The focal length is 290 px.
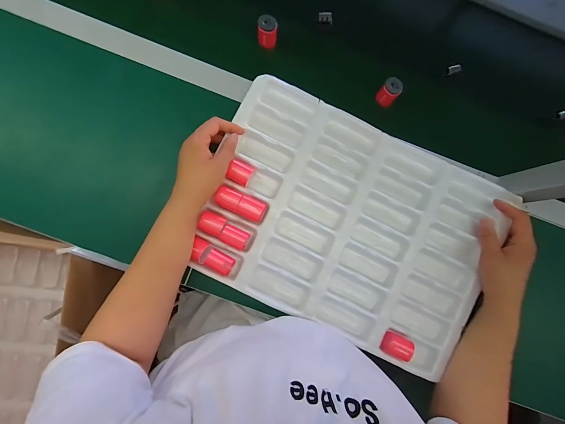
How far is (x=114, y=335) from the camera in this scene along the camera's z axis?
13.07 inches

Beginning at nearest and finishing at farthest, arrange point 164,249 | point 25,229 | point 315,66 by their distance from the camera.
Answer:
point 164,249
point 25,229
point 315,66

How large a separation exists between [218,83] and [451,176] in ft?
1.309

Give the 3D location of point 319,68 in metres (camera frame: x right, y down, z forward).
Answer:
(0.147, -0.571, 1.143)

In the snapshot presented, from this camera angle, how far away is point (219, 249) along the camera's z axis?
0.422 metres

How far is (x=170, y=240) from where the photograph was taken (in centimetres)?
37.8

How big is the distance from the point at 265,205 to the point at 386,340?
27.5cm

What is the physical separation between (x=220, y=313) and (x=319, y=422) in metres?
0.259

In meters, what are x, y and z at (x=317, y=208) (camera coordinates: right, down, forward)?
(0.056, -0.006, 0.454)

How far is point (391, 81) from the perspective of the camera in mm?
463

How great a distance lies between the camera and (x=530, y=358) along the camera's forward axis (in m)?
0.630

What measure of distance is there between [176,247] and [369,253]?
0.288m

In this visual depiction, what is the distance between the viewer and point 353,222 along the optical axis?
0.448 metres

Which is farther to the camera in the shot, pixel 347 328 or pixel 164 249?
pixel 347 328

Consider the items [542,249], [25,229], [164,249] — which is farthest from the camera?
[542,249]

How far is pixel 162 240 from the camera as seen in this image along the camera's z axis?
14.62 inches

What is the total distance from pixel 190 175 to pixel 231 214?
0.268ft

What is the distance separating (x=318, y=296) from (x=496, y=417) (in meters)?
0.296

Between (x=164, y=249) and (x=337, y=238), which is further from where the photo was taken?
(x=337, y=238)

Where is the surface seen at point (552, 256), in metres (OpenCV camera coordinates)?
(0.497, 0.082, 0.530)

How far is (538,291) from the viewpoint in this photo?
0.595 meters

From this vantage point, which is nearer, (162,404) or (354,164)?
(162,404)

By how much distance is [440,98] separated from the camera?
70.8 cm
